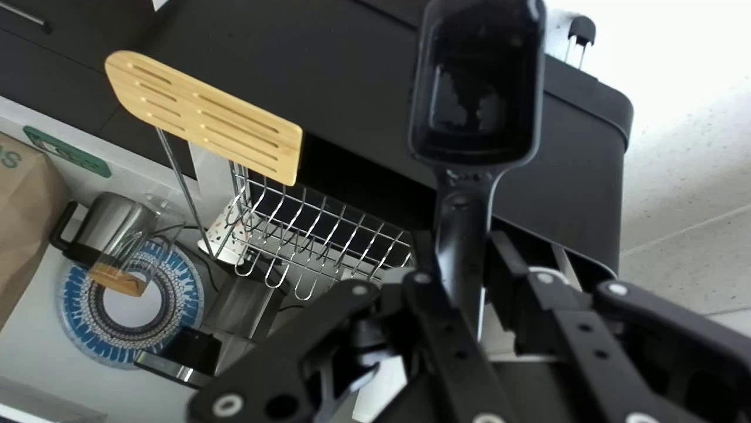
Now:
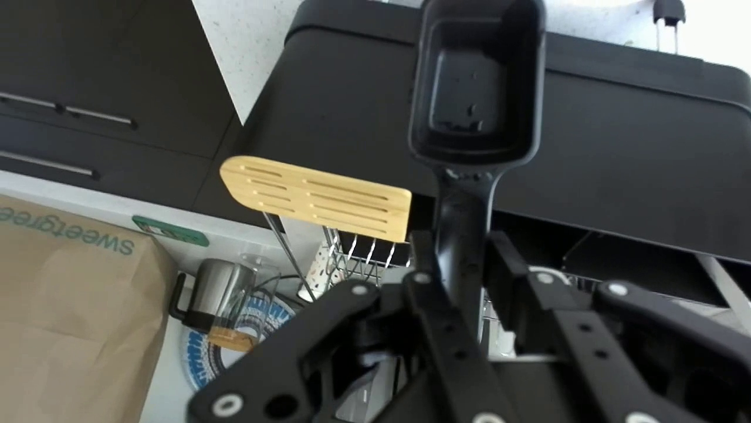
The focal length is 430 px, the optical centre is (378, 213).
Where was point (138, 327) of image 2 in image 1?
[8, 249]
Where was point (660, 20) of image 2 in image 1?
[573, 37]
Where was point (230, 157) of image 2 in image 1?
[117, 50]
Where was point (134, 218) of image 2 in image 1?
[25, 129]
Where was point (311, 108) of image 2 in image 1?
[220, 23]
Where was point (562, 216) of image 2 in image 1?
hidden
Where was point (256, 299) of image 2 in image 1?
[154, 245]
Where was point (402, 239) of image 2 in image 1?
[292, 183]
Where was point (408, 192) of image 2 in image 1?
[299, 129]
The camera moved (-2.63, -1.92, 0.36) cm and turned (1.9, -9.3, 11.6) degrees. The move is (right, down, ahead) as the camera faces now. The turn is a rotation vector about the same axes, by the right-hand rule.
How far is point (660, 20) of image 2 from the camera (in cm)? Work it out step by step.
Match in image 1: (573, 37)
Lens distortion: small
Without the rotation = (573, 37) rotated by (-1.9, 9.3, -11.6) degrees = (618, -6)
Shift in x = 618 - 660 = -42 px
Pixels from centre = 618 - 378 = 240 px
Depth = (focal length × move right - pixels from centre × move ahead) / shift = (430 × (-2.63) - 240 × 0.36) / (-42) = (-1130.9 - 86.4) / (-42) = -1217.3 / (-42) = 29.0 cm
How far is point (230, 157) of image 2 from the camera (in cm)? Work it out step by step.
Match in image 1: (117, 50)
Lens distortion: small
Without the rotation = (117, 50) rotated by (-1.9, 9.3, -11.6) degrees = (184, 123)
Shift in x = 184 - 230 = -46 px
Pixels from centre = 184 - 378 = -194 px
Depth = (focal length × move right - pixels from centre × move ahead) / shift = (430 × (-2.63) - (-194) × 0.36) / (-46) = (-1130.9 - (-69.84)) / (-46) = -1061.06 / (-46) = 23.1 cm
